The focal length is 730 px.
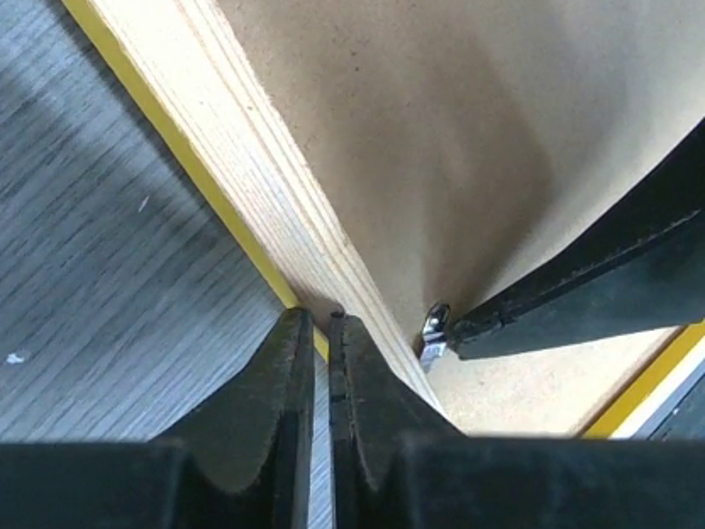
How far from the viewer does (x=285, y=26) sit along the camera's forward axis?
125 millimetres

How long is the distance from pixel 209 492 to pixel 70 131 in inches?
3.58

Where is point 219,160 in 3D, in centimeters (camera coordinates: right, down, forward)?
(-2.2, -1.8, 12.2)

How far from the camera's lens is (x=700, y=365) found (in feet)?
1.162

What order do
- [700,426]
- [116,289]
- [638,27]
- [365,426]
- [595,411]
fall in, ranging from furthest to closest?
[700,426] → [595,411] → [638,27] → [116,289] → [365,426]

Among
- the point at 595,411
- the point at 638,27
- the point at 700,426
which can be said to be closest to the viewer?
the point at 638,27

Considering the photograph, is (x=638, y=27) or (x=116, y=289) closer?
(x=116, y=289)

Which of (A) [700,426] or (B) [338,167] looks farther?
(A) [700,426]

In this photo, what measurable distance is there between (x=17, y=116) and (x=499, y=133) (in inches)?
4.15

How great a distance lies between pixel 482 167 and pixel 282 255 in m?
0.059

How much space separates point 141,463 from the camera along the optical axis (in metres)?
0.033

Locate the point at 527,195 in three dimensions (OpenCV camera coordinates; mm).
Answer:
(45, -18, 188)

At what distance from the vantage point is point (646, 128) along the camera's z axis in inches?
8.15

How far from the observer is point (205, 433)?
83mm

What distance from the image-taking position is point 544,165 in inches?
7.34

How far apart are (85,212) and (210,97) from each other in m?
0.032

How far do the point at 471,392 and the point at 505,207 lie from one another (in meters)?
0.061

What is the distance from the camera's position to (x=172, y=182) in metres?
0.133

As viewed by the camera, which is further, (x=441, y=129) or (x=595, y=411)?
(x=595, y=411)

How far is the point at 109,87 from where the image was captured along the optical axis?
4.60 inches

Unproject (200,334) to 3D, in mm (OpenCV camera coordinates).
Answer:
(-32, 15, 155)

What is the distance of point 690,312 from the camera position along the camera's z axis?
0.585ft

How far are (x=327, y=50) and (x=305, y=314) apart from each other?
0.050 metres
